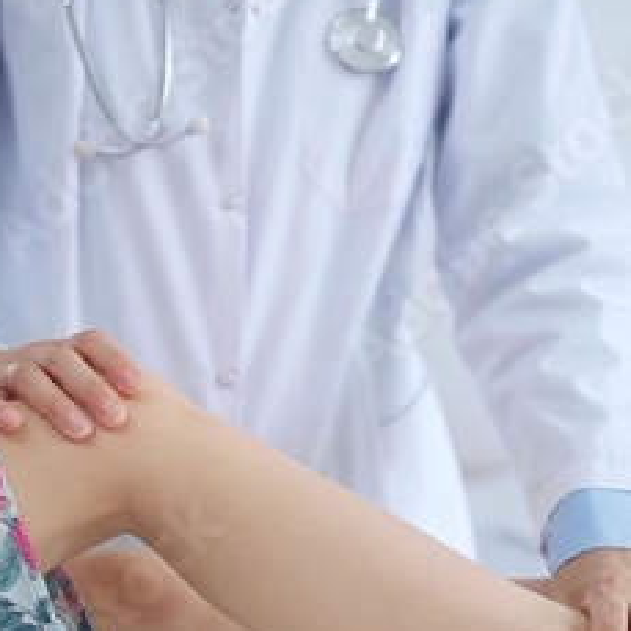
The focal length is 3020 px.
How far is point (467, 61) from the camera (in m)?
2.51
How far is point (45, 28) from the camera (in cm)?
249.6
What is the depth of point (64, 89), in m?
2.48
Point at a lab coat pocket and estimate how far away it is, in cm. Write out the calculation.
Position in the image: (370, 119)
Opposite edges: (332, 205), (422, 12)
Size in pixels = √((422 - 332)² + (205 - 12)²) = 213 px
True size ≈ 17.7 cm
Distance from the camera = focal length × true size / size in pixels = 3020 × 17.7 / 213 = 251.0 cm
